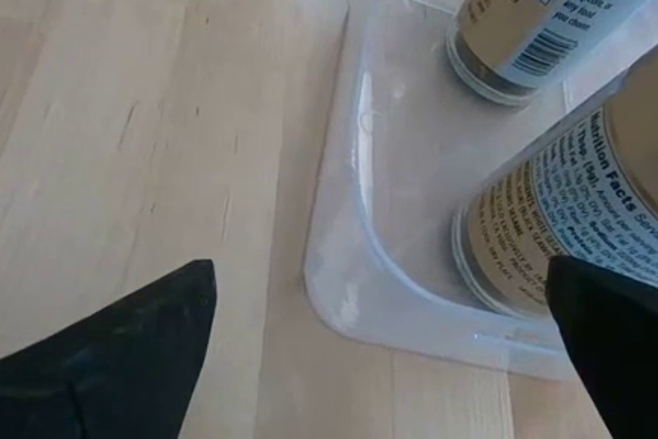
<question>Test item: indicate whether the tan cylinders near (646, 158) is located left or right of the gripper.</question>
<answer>right</answer>
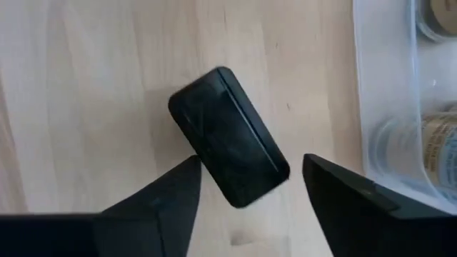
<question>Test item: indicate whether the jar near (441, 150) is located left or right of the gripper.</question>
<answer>right</answer>
